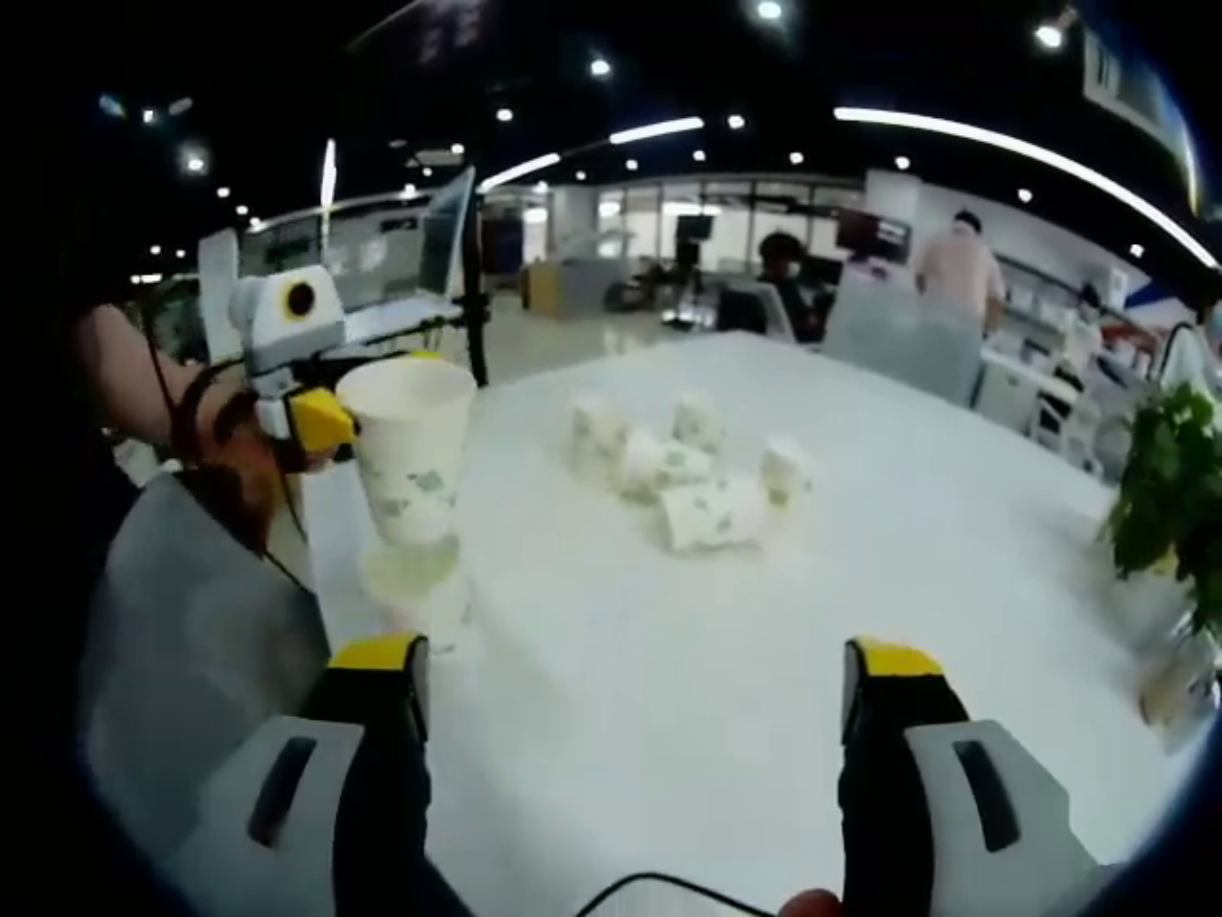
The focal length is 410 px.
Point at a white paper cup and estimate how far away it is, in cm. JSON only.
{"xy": [715, 514], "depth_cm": 32.2}
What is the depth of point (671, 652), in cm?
25.7
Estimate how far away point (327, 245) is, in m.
3.89
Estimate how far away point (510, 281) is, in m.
5.39
